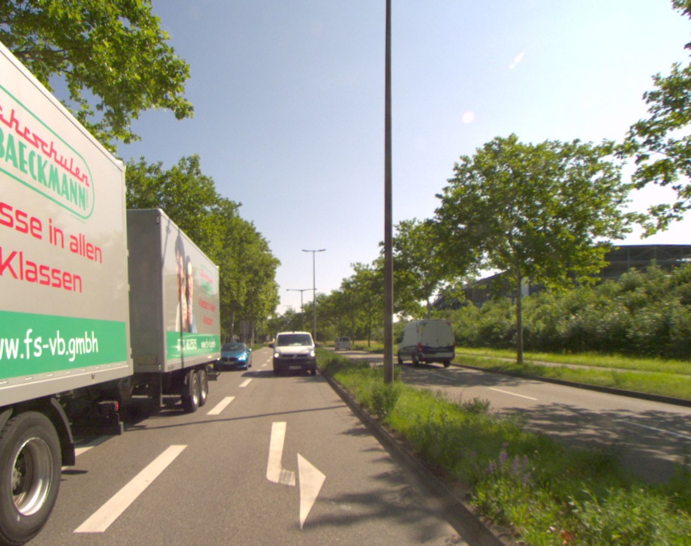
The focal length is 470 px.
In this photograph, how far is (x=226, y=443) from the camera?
23.3ft

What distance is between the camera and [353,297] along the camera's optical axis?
72.3 m

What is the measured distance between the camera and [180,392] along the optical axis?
29.5 ft

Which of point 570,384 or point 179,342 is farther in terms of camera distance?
point 570,384

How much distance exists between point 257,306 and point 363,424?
50.8m

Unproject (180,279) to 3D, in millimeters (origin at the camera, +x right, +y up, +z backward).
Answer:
(-3152, -113, -8460)

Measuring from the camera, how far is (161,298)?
691 centimetres

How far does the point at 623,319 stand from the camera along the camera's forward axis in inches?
1367

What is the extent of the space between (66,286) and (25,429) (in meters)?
1.31

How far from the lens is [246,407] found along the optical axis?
10935mm

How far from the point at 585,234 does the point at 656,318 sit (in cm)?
1048

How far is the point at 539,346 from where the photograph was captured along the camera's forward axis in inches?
1721

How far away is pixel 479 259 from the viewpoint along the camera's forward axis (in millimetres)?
28929

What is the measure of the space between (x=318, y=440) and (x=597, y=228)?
840 inches

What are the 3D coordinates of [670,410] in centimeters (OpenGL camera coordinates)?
(755, -337, -1207)

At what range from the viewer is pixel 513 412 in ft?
36.0

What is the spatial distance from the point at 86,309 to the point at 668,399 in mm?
14002

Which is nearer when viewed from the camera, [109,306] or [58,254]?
[58,254]

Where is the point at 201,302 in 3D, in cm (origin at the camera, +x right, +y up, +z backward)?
(-342, -67, -1050)

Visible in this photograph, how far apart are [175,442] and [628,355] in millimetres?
33370

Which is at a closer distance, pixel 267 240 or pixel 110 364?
pixel 110 364

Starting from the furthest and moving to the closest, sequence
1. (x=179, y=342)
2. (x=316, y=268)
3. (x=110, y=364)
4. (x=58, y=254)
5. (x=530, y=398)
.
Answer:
(x=316, y=268) → (x=530, y=398) → (x=179, y=342) → (x=110, y=364) → (x=58, y=254)

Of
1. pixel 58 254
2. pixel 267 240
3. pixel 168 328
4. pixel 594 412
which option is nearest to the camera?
pixel 58 254
